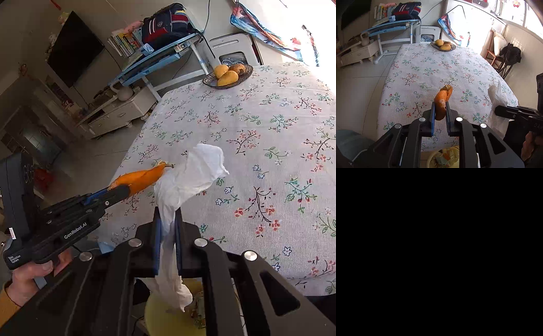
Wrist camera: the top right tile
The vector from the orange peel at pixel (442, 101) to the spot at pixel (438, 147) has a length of 10 centimetres.
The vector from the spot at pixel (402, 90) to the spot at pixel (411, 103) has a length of 5 centimetres.
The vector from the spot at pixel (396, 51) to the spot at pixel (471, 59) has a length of 133 centimetres.
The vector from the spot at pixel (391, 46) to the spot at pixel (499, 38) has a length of 191 centimetres.
